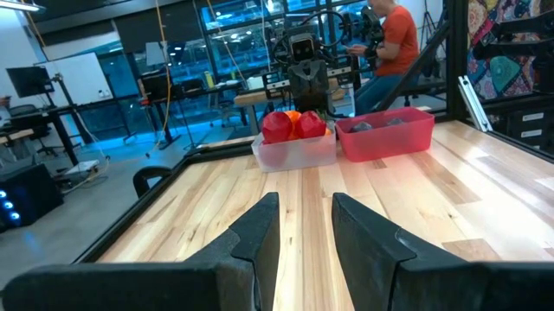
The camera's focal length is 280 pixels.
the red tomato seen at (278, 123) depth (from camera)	22.8 in
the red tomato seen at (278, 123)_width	2.4 in
